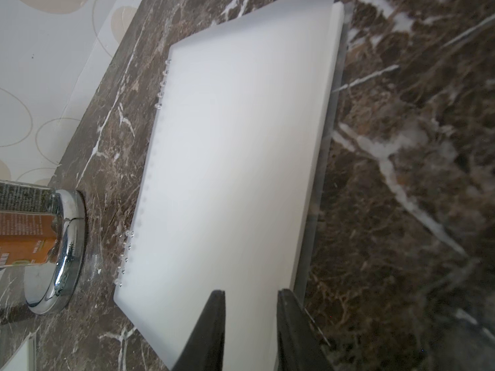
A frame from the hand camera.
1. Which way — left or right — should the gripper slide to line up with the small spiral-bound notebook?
left
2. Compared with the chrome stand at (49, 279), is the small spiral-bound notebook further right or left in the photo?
right
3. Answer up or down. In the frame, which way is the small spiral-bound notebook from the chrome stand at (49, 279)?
up
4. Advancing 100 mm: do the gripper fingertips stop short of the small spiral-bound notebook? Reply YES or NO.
NO
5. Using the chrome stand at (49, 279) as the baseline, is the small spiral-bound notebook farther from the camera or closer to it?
closer
